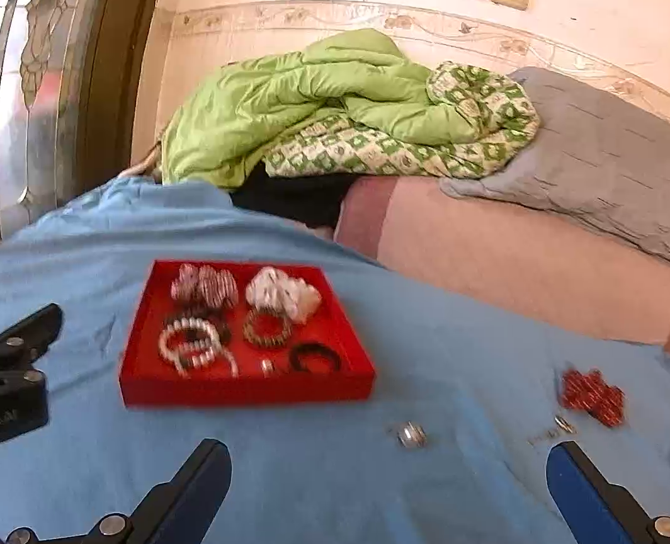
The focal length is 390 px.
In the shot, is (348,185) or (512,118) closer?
(512,118)

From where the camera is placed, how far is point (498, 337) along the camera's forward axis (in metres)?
0.524

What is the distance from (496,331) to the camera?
0.542m

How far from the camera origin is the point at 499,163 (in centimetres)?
66.2

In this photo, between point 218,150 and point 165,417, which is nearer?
point 165,417

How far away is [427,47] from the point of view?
2.808 feet

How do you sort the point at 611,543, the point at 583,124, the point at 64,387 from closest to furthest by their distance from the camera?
the point at 611,543
the point at 64,387
the point at 583,124

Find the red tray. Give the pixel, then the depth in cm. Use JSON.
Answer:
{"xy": [245, 391], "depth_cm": 31.4}

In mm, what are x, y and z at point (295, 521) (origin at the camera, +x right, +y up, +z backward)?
(-32, -167, -223)

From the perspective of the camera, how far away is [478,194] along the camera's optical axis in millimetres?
679

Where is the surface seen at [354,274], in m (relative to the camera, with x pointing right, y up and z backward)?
(0.032, -0.004, -0.647)

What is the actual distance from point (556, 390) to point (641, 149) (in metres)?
0.583

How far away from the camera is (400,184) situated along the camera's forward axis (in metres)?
0.728

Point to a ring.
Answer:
(410, 436)

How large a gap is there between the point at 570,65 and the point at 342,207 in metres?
0.681

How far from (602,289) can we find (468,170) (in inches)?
13.54

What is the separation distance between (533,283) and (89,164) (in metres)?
1.287

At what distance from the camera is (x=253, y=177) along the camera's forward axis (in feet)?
2.739

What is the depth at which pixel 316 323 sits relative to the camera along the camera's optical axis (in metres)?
0.471
